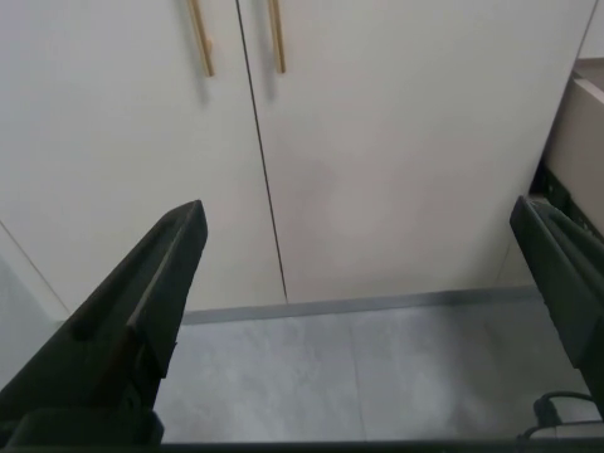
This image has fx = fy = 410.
Where along the depth axis is the floor located at (357, 365), counting from the camera? Round it.
Answer:
84 centimetres
From this vantage point, how far off is point (394, 322)? Round it.
Answer:
91 centimetres
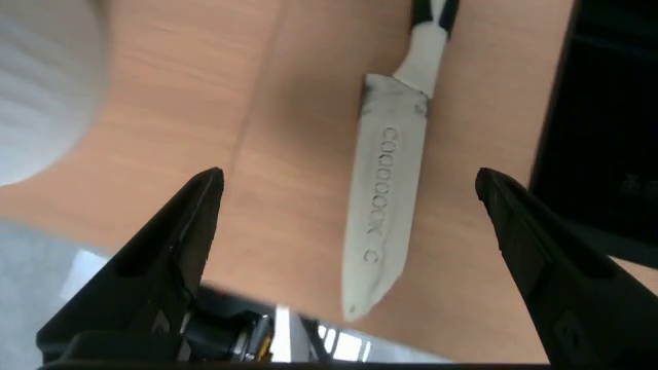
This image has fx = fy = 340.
Where along the depth axis is the knife located at (389, 206), counting from the camera? Round it.
Answer:
23 centimetres
From this vantage point, how far off is point (534, 37)? Round it.
Answer:
26 centimetres
